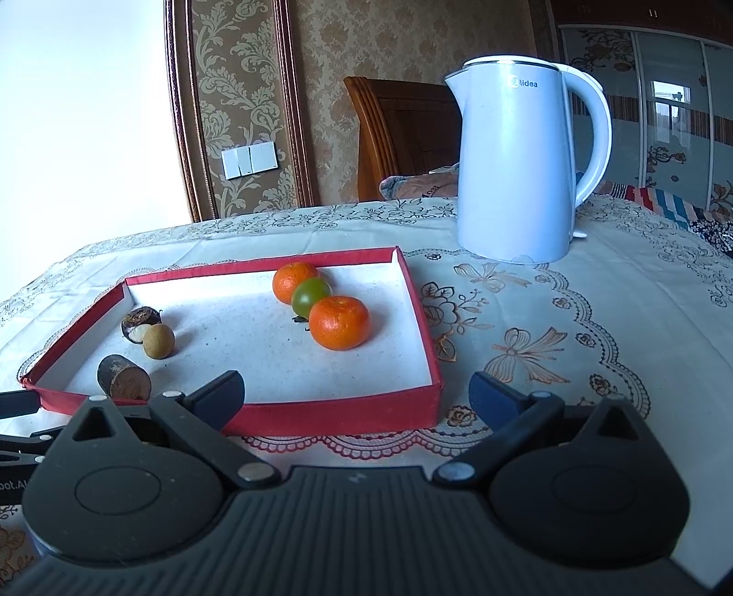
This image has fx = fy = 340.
Question: I want to know how far pixel column 373, row 15 is from pixel column 341, row 83. I need it in millimeters.
Answer: approx. 391 millimetres

Question: Estimate the distance that separates pixel column 157, row 212 and pixel column 443, row 251. I need it in millimeters.
Answer: approx. 864 millimetres

Question: Estimate depth: pixel column 325, row 25. I need it in millimeters.
Answer: approx. 990 millimetres

Question: is pixel column 443, row 251 further away than 200 millimetres from cam
Answer: yes

Question: Pixel column 295, row 298 is further than pixel column 109, row 405 by how much? I need it in millimeters.
Answer: approx. 203 millimetres

Question: What depth does the camera see pixel column 341, row 83 at? I need it in millimeters.
Answer: approx. 1120 millimetres

Question: Is pixel column 157, row 212 at less than 500 millimetres from the camera?
Answer: no

Question: how far away is pixel column 295, row 298 from pixel column 109, row 405
I need it in millimeters.
Answer: approx. 205 millimetres

